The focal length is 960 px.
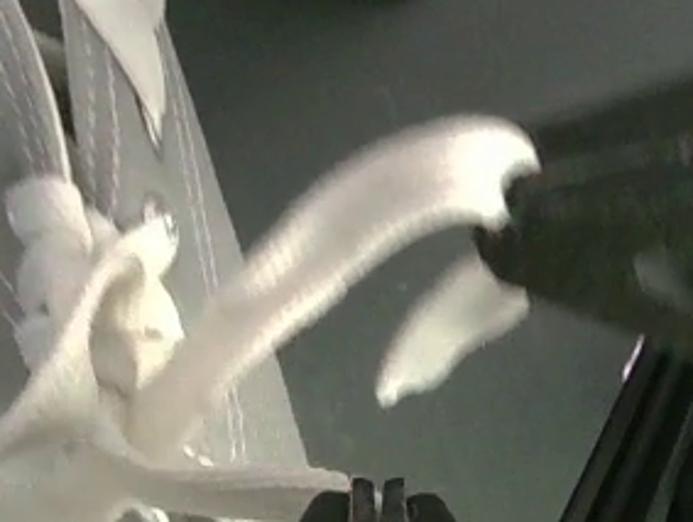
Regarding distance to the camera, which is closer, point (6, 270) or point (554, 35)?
point (6, 270)

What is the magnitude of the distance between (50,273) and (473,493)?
7.42 inches

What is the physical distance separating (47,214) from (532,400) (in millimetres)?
219

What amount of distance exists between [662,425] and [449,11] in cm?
18.3

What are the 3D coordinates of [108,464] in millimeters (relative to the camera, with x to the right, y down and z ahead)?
(-28, 24, 117)

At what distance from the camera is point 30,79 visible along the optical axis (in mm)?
126

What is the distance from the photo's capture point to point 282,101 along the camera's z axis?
0.786 ft

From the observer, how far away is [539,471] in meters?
0.31

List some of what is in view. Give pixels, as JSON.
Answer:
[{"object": "white lace", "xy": [295, 265]}]

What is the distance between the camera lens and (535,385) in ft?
1.03

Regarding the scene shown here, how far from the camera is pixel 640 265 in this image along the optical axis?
10.8 centimetres

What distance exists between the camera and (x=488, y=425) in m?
0.29

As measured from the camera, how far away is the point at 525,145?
10.1 cm

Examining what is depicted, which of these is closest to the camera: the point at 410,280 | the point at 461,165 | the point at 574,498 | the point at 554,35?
the point at 461,165

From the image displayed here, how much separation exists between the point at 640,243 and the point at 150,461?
6.4 centimetres

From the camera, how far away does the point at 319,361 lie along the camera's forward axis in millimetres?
238

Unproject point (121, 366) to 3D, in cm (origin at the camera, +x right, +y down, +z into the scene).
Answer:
(-2.8, 1.3, 12.2)

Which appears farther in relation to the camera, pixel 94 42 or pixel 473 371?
pixel 473 371
